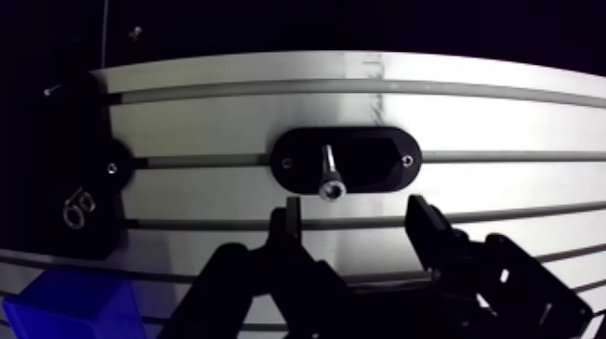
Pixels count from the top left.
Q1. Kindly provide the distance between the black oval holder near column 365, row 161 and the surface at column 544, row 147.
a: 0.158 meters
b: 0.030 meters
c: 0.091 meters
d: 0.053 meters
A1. a

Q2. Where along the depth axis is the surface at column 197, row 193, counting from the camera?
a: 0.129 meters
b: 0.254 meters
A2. b

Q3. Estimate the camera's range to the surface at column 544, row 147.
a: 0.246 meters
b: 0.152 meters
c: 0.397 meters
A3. a

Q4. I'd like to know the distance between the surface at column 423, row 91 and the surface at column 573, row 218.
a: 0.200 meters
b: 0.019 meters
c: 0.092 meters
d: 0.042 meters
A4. a

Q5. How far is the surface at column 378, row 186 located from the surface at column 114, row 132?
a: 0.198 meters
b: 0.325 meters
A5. a

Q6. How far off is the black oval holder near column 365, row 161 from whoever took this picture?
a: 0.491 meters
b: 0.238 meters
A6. b

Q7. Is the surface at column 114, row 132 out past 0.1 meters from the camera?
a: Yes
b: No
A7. a

